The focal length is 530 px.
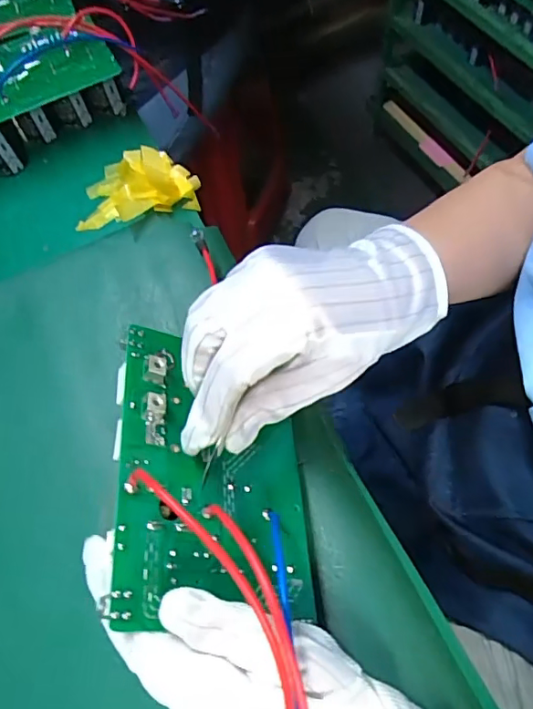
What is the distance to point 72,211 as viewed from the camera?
471 millimetres

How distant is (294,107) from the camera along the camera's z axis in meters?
1.391

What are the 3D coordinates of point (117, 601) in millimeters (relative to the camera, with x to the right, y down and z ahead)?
(-63, 105, 224)

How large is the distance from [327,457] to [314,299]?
15.1 cm

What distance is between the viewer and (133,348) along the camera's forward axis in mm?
298

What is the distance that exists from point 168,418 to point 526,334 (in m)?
0.237

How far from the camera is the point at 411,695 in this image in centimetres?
28.5

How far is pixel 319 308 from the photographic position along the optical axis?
0.238 metres

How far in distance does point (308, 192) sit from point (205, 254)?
1108 mm

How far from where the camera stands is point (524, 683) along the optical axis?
1.212 ft

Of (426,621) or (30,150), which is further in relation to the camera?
(30,150)

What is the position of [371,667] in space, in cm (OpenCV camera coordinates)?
(5.8, 17.4, 29.4)

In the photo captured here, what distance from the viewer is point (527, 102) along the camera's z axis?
0.984 metres

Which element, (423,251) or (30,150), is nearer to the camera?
(423,251)

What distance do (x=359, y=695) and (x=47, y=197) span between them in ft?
1.479

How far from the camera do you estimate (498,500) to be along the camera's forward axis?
40.0 cm

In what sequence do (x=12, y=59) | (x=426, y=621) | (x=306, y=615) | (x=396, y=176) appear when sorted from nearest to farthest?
(x=306, y=615), (x=426, y=621), (x=12, y=59), (x=396, y=176)

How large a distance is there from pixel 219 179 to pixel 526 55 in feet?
1.874

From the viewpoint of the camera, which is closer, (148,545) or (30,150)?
(148,545)

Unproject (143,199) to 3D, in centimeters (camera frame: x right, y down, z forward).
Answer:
(-10.4, -13.2, 44.9)

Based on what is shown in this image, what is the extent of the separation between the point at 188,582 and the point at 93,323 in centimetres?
23.7

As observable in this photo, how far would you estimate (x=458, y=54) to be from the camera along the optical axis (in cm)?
107.6

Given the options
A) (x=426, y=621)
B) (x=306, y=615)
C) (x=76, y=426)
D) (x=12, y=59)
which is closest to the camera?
(x=306, y=615)
